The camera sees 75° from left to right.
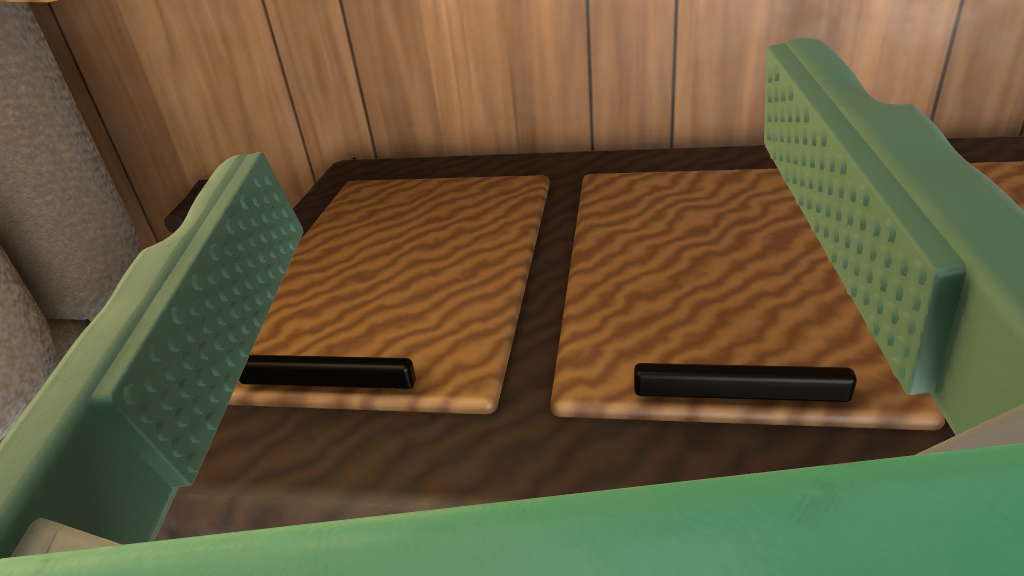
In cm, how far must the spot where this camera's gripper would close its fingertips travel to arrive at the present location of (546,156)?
98.9

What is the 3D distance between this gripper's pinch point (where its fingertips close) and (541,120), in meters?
1.011

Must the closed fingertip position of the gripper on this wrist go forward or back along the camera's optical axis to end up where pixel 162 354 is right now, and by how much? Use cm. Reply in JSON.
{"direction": "back", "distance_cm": 4.1}

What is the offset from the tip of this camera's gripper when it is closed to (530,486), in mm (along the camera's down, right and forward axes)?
(194, 15, 407)

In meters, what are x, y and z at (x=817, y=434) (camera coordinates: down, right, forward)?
(0.124, 0.259, 0.566)

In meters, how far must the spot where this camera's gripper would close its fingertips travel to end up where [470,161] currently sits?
1.003

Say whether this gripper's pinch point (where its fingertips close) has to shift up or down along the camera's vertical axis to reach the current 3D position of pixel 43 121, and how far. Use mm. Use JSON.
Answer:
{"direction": "up", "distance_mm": 184}

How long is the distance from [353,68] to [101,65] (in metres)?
0.468

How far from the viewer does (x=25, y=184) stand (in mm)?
858

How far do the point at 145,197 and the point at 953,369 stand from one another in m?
1.491

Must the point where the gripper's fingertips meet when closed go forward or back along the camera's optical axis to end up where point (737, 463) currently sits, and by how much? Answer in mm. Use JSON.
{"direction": "forward", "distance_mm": 406}

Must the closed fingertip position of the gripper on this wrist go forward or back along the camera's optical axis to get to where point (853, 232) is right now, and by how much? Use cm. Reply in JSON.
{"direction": "back", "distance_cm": 4.5}

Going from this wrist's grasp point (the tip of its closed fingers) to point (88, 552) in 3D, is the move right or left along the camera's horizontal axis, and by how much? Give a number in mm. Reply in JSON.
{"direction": "left", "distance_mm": 36}

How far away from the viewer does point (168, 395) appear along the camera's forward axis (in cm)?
10.2

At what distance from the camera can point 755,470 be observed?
0.541 metres

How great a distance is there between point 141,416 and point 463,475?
49.2 centimetres

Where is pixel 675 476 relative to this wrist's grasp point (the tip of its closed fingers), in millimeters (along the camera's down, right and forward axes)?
(184, 134, 401)

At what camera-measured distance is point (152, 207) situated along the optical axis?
1.346 m

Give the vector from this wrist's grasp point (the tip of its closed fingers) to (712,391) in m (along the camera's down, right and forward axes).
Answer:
(0.118, 0.171, 0.427)

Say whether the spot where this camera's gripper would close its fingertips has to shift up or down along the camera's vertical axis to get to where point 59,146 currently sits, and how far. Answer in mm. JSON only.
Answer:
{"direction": "up", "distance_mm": 157}
